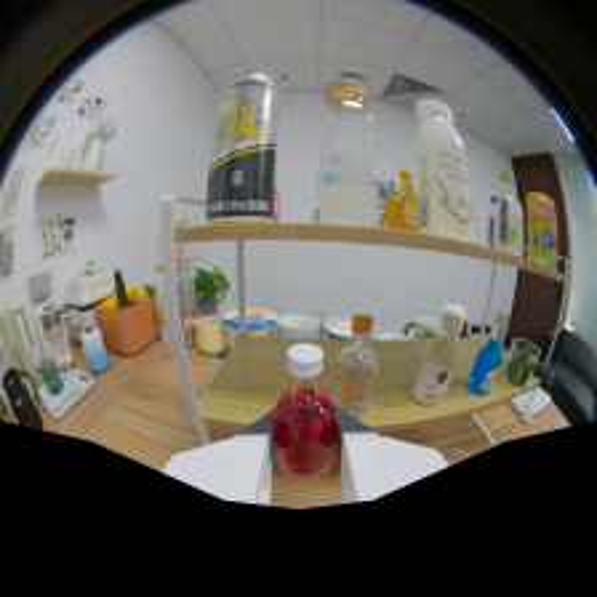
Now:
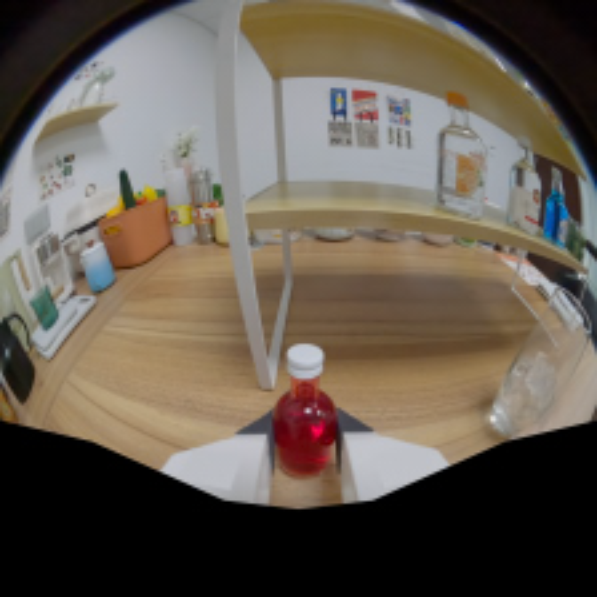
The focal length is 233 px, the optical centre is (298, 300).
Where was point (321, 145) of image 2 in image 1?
hidden
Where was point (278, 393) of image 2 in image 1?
hidden
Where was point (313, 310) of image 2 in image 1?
hidden
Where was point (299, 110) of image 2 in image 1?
[289, 196]
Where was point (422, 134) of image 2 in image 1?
hidden
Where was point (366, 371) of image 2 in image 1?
[294, 483]
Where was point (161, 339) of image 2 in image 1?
[152, 438]
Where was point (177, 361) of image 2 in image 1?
[165, 457]
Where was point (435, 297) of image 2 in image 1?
hidden
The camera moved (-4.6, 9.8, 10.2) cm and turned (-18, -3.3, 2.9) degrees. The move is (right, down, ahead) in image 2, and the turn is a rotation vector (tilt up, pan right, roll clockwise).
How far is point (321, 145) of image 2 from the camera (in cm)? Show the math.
Same point in image 1: hidden, so can't triangulate
Depth by eye: about 152.6 cm
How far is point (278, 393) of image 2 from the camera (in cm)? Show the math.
Same point in image 1: hidden, so can't triangulate
Depth by eye: about 20.3 cm
